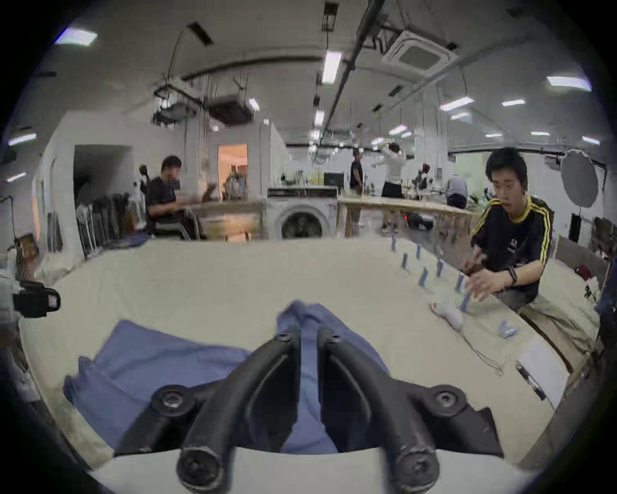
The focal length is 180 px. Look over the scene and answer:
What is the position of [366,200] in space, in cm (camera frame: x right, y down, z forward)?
(54.4, -43.8, 161.2)

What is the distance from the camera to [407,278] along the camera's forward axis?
606 mm

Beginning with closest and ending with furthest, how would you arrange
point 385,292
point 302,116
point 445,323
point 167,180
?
point 445,323
point 385,292
point 167,180
point 302,116

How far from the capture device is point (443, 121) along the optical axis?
4.280 m

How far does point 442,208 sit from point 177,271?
229.0 centimetres

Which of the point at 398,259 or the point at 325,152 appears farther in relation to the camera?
the point at 325,152

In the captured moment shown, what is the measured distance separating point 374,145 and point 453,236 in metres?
5.540

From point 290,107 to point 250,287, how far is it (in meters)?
7.897

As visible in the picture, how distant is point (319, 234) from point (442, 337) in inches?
52.39

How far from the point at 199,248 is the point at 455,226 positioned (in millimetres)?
4469

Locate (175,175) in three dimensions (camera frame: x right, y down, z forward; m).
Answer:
(-1.364, -0.739, 1.468)

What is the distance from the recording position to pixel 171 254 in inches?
30.72

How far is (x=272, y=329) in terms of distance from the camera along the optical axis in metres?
0.392

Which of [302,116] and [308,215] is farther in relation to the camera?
[302,116]

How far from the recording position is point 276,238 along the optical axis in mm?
1578

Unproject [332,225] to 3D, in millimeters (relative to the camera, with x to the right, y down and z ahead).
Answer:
(203, -182, 1549)

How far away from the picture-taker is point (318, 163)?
7239mm

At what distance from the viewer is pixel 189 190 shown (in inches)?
202.11

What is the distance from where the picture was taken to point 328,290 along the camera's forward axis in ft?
1.811

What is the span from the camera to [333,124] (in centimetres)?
664.1

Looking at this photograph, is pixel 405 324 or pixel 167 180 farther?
pixel 167 180

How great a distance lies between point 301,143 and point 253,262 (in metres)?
7.686

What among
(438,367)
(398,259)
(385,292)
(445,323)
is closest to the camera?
(438,367)
